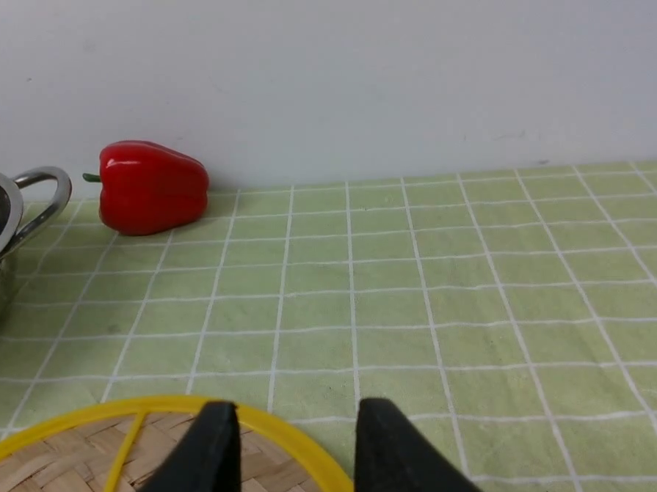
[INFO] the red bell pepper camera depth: 49.2 cm.
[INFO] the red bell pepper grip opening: 8.3 cm.
